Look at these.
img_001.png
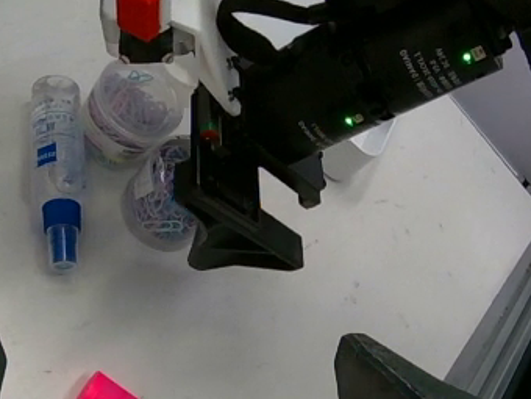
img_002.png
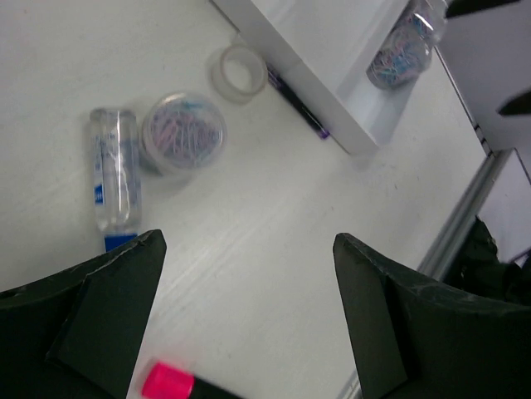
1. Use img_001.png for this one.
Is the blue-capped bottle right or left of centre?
Left
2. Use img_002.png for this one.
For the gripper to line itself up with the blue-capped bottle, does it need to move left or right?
Left
